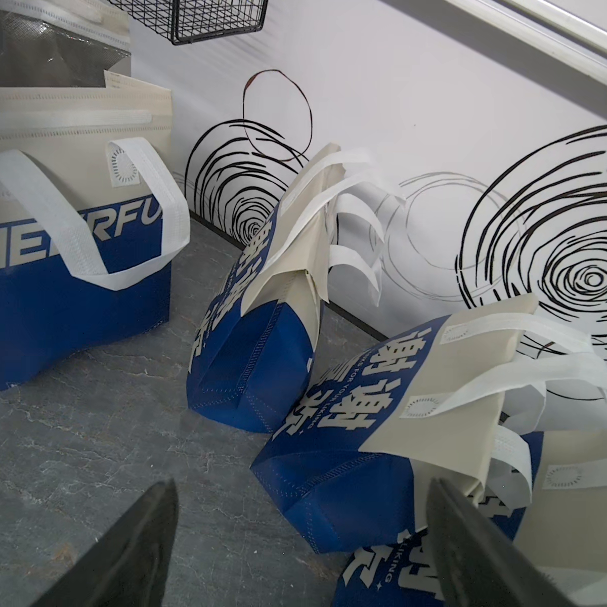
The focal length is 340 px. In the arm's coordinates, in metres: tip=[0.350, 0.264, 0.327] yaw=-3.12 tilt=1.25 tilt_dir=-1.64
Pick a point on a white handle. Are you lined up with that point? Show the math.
White handle: at (10, 167)
Spot straight below the gripper: (214, 606)
Error right in the image: about -0.204 m
Error up in the image: about 0.202 m
Image right, in the arm's axes = (cos(yaw), sin(yaw)) = (cos(-3.12), sin(-3.12)) = (-1.000, -0.022)
Image up, in the arm's axes = (-sin(yaw), cos(yaw)) = (0.022, -1.000)
Move = error right * image right + error up * image up = -0.204 * (-1.000, -0.022) + 0.202 * (0.022, -1.000) = (0.208, -0.198) m
Target = tip + move = (0.350, 0.264) + (0.208, -0.198) = (0.558, 0.066) m
Length of the move = sqrt(0.208^2 + (-0.198)^2) = 0.287 m
Lined up (within 0.02 m)? 0.287 >= 0.02, so no
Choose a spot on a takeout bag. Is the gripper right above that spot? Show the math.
Takeout bag: at (395, 420)
Spot straight below the gripper: (214, 606)
Error right in the image: about 0.099 m
Error up in the image: about 0.087 m
Image right, in the arm's axes = (cos(yaw), sin(yaw)) = (cos(-3.12), sin(-3.12)) = (-1.000, -0.022)
Image up, in the arm's axes = (-sin(yaw), cos(yaw)) = (0.022, -1.000)
Move = error right * image right + error up * image up = 0.099 * (-1.000, -0.022) + 0.087 * (0.022, -1.000) = (-0.097, -0.089) m
Target = tip + move = (0.350, 0.264) + (-0.097, -0.089) = (0.253, 0.175) m
Length of the move = sqrt((-0.097)^2 + (-0.089)^2) = 0.132 m
Lined up (within 0.02 m)? 0.132 >= 0.02, so no
